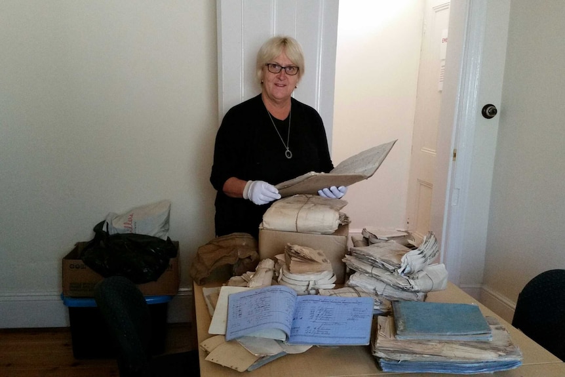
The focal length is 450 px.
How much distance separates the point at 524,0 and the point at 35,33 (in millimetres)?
2491

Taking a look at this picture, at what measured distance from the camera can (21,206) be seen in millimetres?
2402

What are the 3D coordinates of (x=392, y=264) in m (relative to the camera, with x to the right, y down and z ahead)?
(0.30, 0.21, 1.23)

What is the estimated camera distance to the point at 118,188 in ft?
7.98

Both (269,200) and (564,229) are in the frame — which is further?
(564,229)

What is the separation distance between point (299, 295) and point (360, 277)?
7.6 inches

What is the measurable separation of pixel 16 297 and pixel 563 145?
114 inches

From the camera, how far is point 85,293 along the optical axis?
2230 mm

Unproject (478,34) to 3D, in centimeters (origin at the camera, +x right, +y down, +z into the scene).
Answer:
(106, -83, 243)

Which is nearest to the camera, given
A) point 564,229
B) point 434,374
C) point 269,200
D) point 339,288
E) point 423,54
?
point 434,374

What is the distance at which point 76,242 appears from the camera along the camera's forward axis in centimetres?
246

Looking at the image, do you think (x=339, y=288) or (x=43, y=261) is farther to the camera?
(x=43, y=261)

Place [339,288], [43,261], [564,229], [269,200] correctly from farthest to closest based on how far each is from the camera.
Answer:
[43,261], [564,229], [269,200], [339,288]

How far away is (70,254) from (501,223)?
2.35m

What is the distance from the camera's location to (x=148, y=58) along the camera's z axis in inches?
91.1

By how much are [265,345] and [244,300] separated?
0.44 ft

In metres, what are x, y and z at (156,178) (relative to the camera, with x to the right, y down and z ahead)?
(-0.69, -0.05, 2.45)

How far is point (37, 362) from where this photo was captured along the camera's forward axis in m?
2.22

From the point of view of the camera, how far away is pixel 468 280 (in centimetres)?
272

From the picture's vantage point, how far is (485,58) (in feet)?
8.13

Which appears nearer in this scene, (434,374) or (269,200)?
(434,374)

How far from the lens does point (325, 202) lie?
151cm

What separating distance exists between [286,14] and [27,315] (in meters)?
2.13
